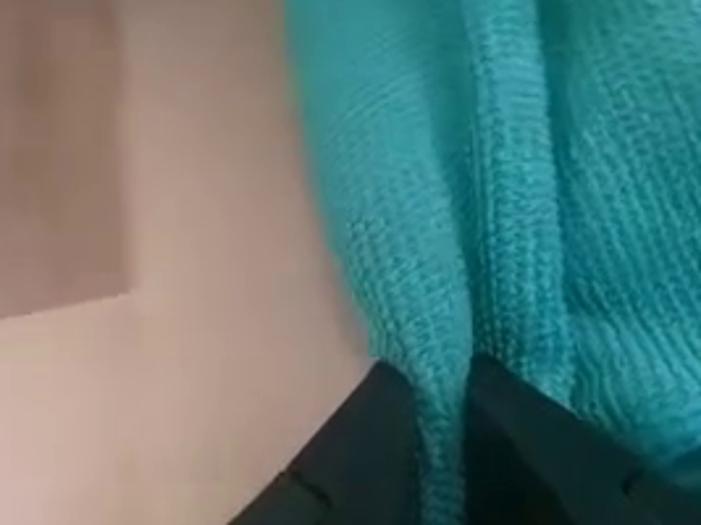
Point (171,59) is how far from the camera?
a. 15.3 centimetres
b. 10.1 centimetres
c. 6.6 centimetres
a. 15.3 centimetres

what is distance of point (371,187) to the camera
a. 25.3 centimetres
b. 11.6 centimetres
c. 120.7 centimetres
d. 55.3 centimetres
b. 11.6 centimetres

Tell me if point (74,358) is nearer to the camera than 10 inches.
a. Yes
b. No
a. Yes

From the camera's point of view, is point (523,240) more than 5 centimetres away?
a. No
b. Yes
b. Yes

